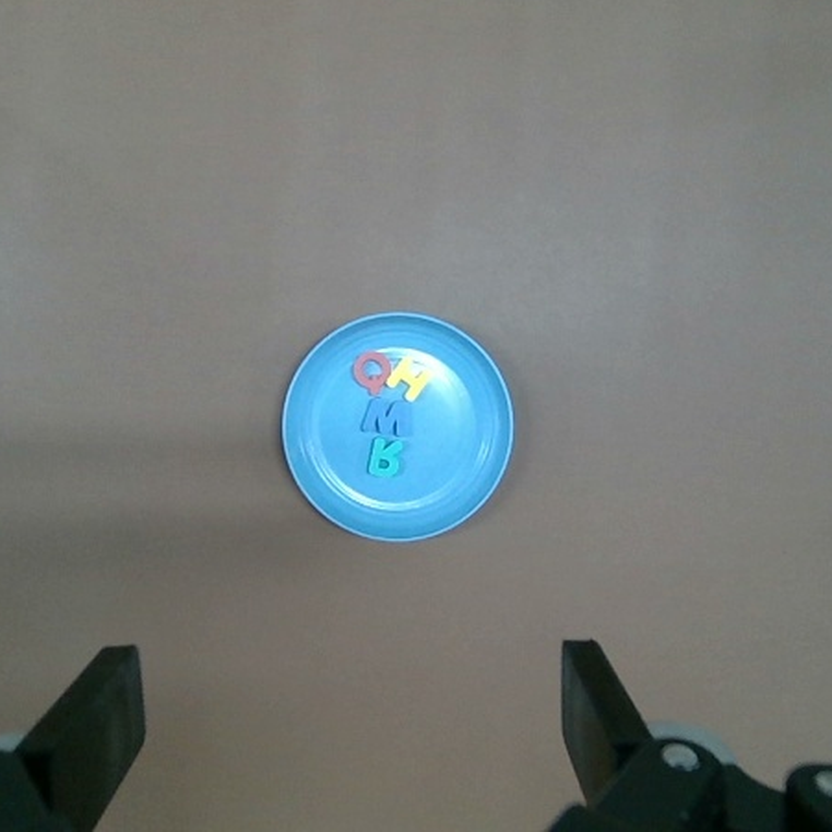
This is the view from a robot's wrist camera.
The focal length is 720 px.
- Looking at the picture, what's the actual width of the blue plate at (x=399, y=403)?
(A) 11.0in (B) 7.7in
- B
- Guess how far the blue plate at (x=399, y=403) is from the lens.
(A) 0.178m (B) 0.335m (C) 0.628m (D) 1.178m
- C
